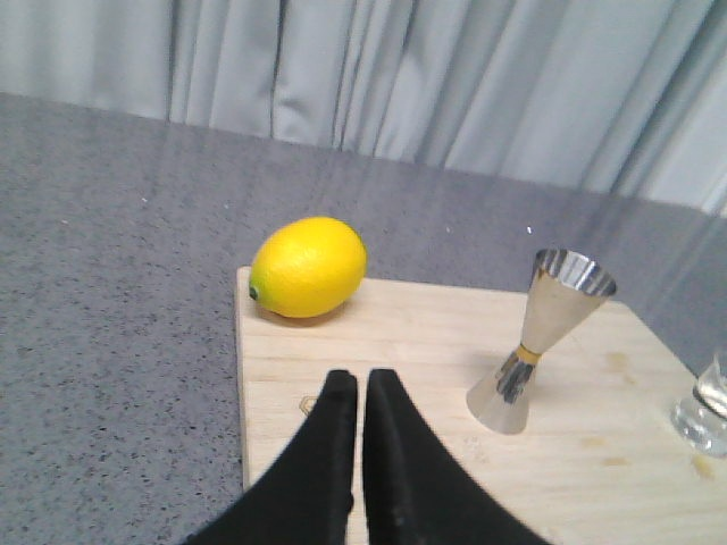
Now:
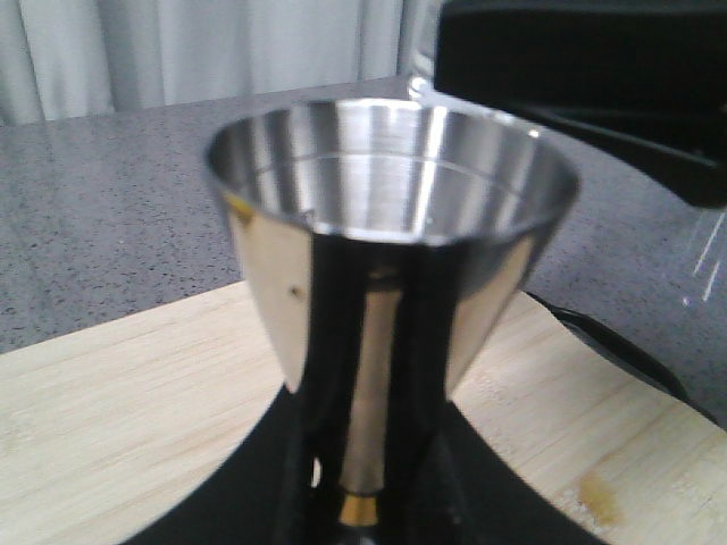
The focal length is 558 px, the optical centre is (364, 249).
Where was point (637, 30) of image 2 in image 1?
out of view
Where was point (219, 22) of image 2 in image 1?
[502, 123]
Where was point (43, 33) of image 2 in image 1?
[399, 104]
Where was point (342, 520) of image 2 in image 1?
on the gripper
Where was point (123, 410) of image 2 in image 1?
[455, 328]
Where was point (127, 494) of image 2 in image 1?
[463, 362]
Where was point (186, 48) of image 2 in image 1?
[475, 134]
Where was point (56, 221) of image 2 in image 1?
[393, 222]
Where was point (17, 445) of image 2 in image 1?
[412, 322]
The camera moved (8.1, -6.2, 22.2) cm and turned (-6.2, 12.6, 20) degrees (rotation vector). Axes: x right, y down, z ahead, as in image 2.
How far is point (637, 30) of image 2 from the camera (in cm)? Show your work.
Match in image 1: out of view, so can't triangulate
Depth by eye ≈ 11.1 cm
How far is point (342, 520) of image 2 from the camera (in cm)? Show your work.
Match in image 1: it moves with the camera, so can't triangulate
Depth by eye ≈ 6.7 cm
